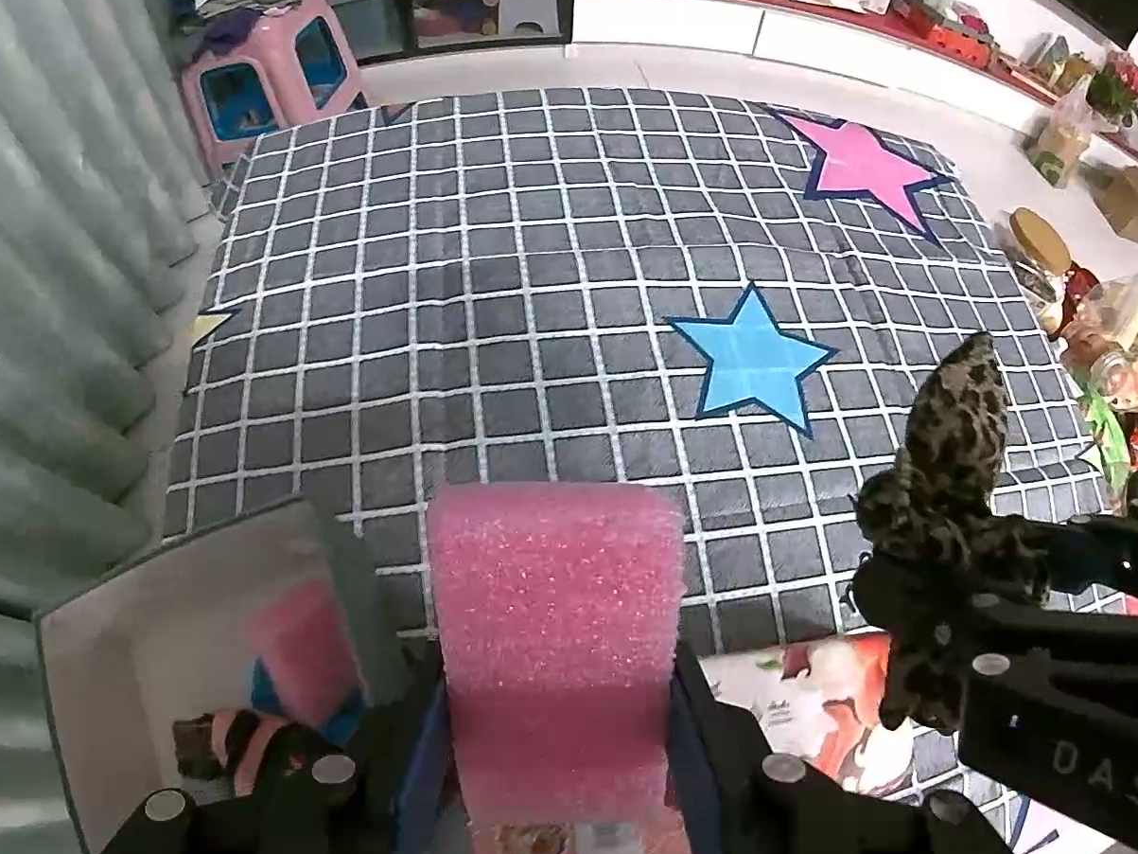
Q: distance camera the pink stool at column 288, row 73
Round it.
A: 0.87 meters.
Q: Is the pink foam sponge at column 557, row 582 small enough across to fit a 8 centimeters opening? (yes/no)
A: Yes.
